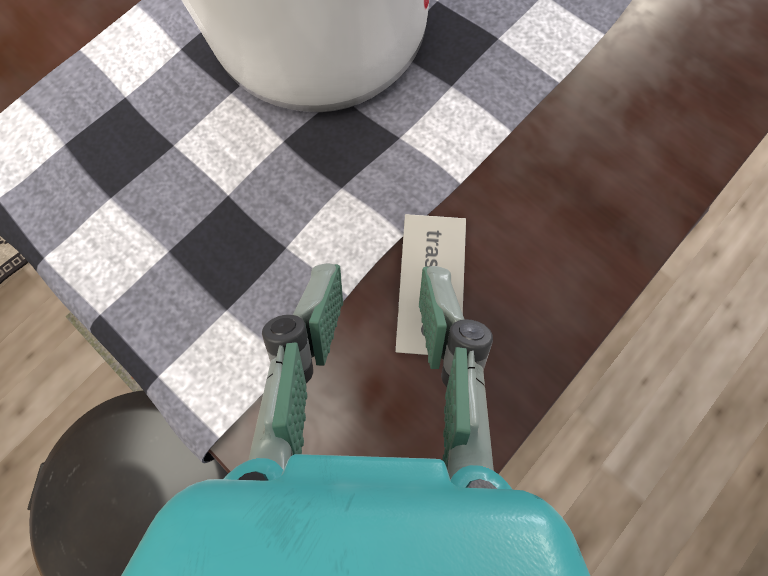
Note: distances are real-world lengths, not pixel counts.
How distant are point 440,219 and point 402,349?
0.10 meters

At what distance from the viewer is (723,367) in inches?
42.86

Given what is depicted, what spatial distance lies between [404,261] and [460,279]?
1.64 inches

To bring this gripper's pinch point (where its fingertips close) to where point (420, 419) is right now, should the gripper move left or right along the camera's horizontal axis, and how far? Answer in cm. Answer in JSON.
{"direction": "right", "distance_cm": 2.6}

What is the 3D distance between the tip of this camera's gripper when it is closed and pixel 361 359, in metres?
0.08

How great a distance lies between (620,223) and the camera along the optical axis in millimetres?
213

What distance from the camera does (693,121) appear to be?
226 mm

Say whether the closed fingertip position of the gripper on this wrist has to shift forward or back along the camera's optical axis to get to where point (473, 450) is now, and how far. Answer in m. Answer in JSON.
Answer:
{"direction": "back", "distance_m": 0.062}

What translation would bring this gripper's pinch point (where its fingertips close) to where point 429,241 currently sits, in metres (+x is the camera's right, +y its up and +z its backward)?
(0.035, 0.040, -0.072)

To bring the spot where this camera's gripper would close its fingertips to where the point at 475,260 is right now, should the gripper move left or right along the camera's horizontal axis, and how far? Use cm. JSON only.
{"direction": "right", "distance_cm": 6.8}

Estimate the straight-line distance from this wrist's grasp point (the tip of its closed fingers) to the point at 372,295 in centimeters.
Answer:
7.0

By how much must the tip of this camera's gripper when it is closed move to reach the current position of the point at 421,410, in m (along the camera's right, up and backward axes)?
(0.027, -0.076, -0.057)

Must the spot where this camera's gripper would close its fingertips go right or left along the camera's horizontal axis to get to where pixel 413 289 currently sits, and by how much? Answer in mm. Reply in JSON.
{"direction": "right", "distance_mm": 23}

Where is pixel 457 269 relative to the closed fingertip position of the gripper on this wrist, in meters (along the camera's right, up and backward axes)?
(0.054, 0.020, -0.069)

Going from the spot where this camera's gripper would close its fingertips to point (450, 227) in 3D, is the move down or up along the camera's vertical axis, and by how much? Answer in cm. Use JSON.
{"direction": "up", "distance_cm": 5.1}

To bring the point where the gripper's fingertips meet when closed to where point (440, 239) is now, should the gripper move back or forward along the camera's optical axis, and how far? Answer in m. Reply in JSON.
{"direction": "forward", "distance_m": 0.073}

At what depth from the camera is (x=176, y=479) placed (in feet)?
1.44

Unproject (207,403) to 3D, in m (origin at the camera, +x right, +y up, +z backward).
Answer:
(-0.118, -0.077, -0.192)

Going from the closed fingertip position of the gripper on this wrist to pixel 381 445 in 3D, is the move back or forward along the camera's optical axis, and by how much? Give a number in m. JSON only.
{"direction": "forward", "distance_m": 0.054}

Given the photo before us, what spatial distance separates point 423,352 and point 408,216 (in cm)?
9.8
